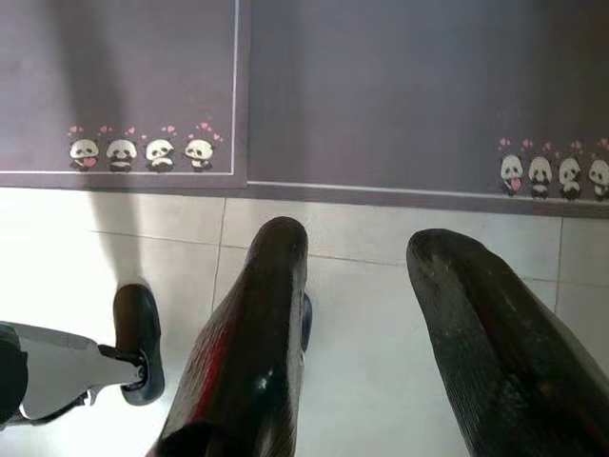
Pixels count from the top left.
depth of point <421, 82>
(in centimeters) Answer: 70.7 cm
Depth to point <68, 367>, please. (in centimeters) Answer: 42.3 cm
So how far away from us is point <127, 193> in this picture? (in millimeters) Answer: 701 mm
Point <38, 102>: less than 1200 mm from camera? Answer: yes
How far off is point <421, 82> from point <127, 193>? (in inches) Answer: 22.7 in
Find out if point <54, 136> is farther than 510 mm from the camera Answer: yes
